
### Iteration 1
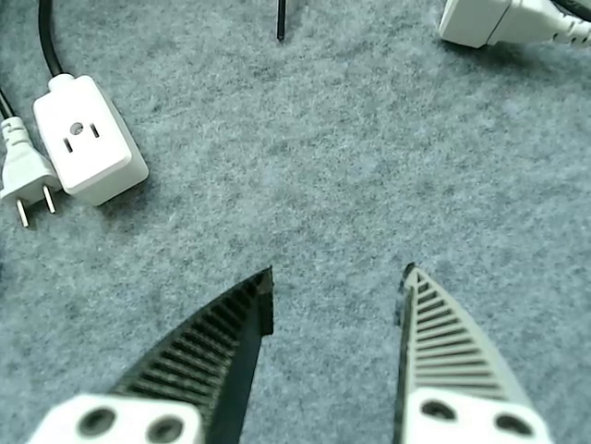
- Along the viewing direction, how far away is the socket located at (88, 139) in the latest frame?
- 16.6cm
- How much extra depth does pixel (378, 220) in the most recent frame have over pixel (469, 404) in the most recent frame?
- 9.5cm

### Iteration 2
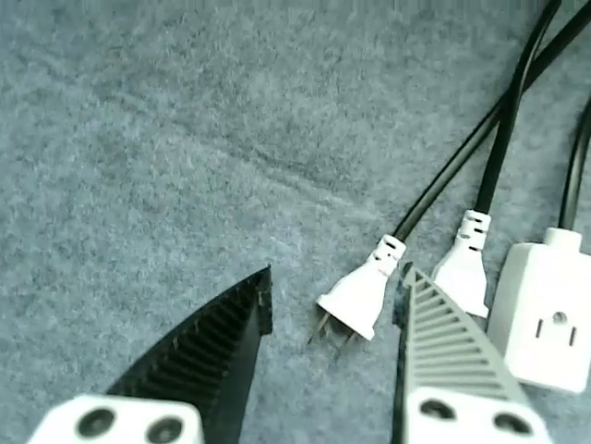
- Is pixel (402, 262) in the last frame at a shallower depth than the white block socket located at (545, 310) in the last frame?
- no
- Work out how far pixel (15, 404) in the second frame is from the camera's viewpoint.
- 17.2cm
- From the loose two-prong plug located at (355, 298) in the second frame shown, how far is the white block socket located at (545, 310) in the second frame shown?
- 6.4cm
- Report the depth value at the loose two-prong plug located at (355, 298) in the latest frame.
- 15.6cm
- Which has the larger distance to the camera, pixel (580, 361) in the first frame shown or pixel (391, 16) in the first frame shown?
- pixel (391, 16) in the first frame shown
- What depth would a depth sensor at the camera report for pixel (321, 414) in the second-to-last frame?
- 15.5cm
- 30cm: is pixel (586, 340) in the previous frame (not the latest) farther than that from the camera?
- no
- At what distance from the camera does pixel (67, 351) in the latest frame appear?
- 17.1cm
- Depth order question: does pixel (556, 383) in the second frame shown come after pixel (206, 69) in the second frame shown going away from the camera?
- no
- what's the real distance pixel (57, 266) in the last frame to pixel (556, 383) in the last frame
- 19.2cm
